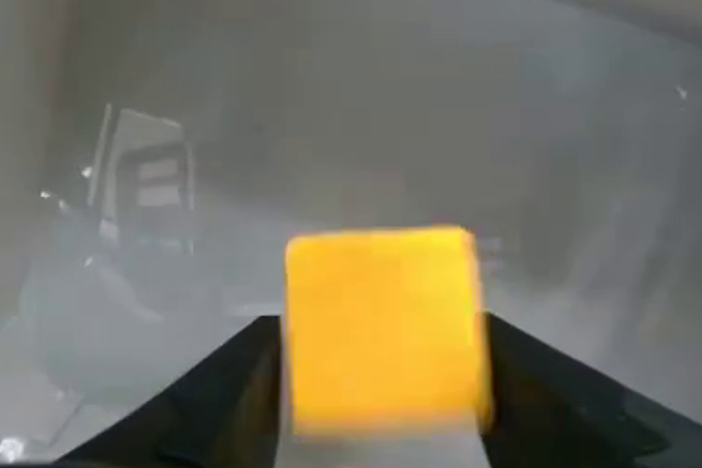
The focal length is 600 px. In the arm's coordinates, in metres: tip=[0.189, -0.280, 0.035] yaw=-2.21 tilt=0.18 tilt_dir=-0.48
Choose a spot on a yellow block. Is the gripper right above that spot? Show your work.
Yellow block: pixel (385, 325)
Where the gripper would land: (382, 337)
Gap right in the image ~ -0.001 m
Gap up in the image ~ 0.009 m
Image right, in the arm's axes = (cos(yaw), sin(yaw)) = (cos(-2.21), sin(-2.21)) = (-0.597, -0.803)
Image up, in the arm's axes = (-sin(yaw), cos(yaw)) = (0.803, -0.597)
Move = gap right * image right + gap up * image up = -0.001 * (-0.597, -0.803) + 0.009 * (0.803, -0.597) = (0.008, -0.005) m
New position = tip + move = (0.189, -0.280) + (0.008, -0.005) = (0.197, -0.285) m
Length of the move = sqrt(0.008**2 + (-0.005)**2) = 0.009 m
Lined up (within 0.02 m)? 0.009 < 0.02, so yes
